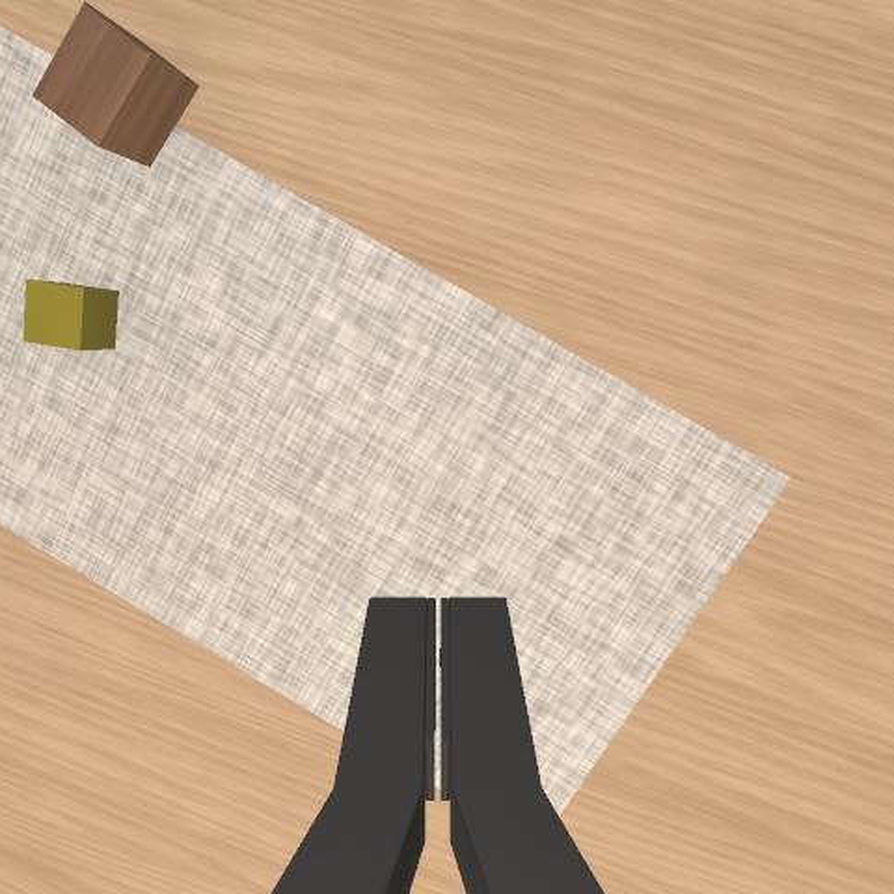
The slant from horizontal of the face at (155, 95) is 90 deg.
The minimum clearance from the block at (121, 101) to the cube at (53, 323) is 5.7 cm.
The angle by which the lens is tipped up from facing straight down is 12 deg.
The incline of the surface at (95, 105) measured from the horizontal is 0 deg.
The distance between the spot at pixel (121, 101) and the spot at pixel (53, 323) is 9.7 cm.
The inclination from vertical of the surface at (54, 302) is 90 deg.
